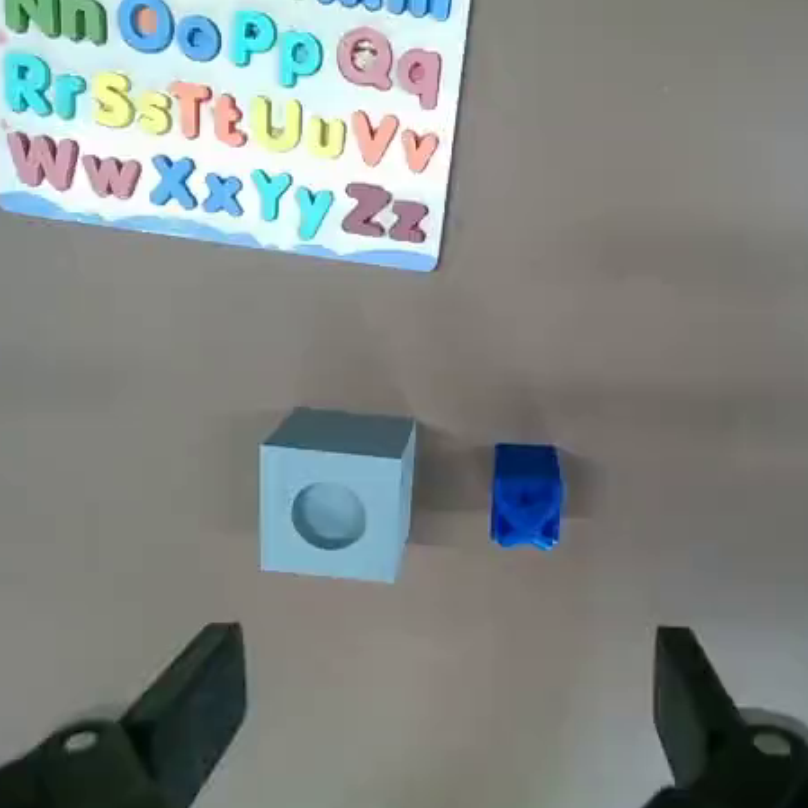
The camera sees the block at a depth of 18 in.
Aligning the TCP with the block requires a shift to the left.
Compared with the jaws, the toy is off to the right.
